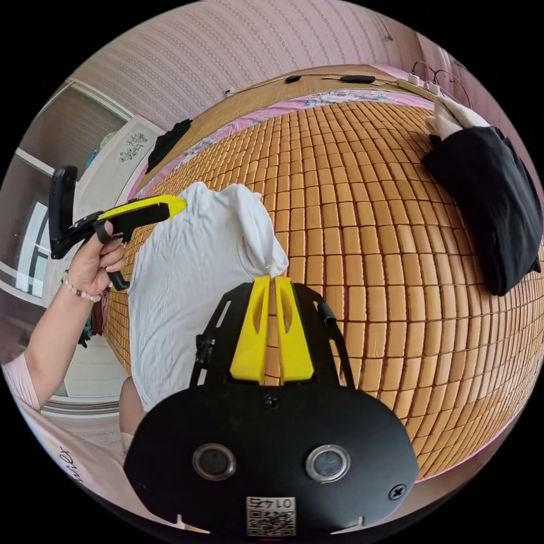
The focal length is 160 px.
What distance separates point x=406, y=217 from the camera? [millimeters]
Answer:
Estimated at 149 mm.
Of point x=401, y=216 and point x=137, y=360, which lies nearer to the camera?
Answer:
The closer one is point x=401, y=216.
Can you tell how far point x=333, y=276 is from the camera? [millimeters]
Answer:
That's 176 mm.
